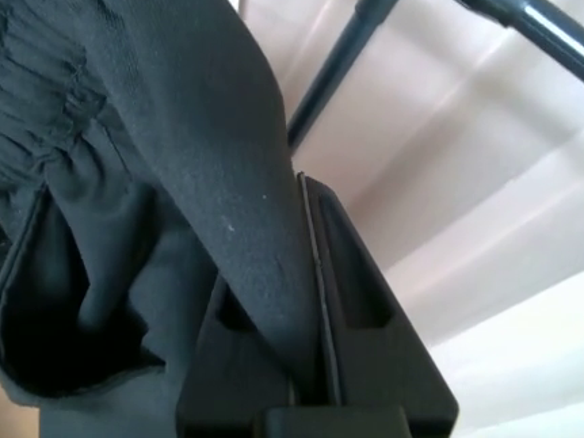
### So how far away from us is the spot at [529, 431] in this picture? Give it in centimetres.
84.0

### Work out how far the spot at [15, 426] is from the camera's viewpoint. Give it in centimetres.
98.2

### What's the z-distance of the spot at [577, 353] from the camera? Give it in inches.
26.6

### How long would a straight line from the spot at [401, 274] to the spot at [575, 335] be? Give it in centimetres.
25.7

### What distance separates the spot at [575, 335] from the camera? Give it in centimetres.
66.0

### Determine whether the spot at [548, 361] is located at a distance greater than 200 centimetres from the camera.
no

